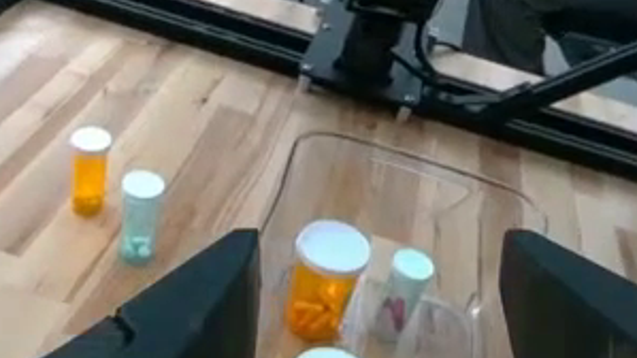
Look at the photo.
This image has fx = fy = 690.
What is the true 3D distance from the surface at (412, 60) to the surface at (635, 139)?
0.259 m
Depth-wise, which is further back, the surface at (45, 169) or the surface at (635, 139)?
the surface at (635, 139)
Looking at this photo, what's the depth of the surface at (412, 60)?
0.704 m
